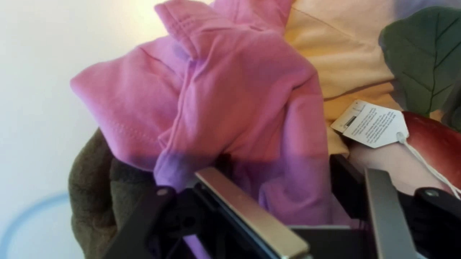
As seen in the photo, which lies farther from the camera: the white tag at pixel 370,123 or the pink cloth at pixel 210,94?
the white tag
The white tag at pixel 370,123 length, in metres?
0.049 m
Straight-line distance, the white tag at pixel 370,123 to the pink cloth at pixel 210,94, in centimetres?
13.1 cm
